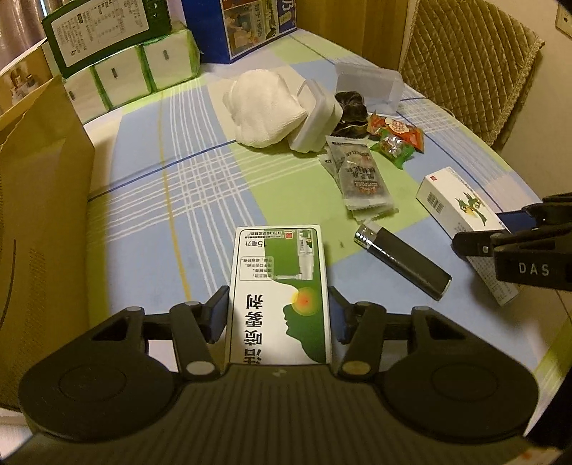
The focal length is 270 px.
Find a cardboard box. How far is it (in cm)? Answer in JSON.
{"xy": [279, 315], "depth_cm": 13.3}
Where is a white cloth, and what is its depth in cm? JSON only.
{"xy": [265, 112], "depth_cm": 24.1}
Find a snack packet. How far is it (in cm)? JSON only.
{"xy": [412, 134], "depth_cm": 26.4}
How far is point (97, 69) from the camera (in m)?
0.299
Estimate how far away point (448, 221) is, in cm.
19.2
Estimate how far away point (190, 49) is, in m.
0.355
